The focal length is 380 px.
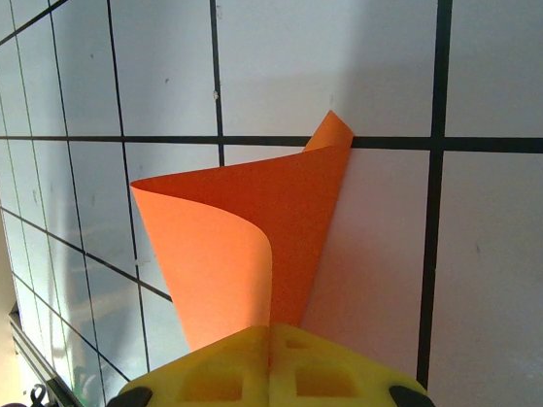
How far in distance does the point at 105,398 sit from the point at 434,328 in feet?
1.18

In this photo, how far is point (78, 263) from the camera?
1.153 ft

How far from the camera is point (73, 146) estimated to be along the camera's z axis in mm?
308

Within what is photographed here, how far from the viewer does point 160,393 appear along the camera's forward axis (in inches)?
2.43

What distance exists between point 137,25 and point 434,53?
0.17 metres

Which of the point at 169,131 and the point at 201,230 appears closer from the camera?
the point at 201,230

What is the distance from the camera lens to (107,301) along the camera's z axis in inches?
12.46

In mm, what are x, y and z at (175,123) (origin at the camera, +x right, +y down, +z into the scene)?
(-52, -43, 204)

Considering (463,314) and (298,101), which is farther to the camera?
(298,101)

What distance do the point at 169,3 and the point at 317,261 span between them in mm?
147

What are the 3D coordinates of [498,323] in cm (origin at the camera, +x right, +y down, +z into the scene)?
(6.6, 3.5, 11.2)

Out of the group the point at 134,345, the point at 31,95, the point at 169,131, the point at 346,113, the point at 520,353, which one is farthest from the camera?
the point at 31,95

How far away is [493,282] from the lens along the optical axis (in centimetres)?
11.1

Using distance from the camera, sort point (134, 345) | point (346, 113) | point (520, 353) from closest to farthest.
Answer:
point (520, 353) → point (346, 113) → point (134, 345)

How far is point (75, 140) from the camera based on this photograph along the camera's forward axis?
0.995ft

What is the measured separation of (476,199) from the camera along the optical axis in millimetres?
110

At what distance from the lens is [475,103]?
0.11 m

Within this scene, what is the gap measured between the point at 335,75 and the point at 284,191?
0.05 m

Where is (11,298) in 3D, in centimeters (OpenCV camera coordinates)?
(-44.4, 16.2, 63.4)

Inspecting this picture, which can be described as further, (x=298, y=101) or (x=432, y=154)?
(x=298, y=101)

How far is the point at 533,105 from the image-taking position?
9.7 centimetres

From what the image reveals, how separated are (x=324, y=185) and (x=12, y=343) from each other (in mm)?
740

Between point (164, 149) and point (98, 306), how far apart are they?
19.3 centimetres
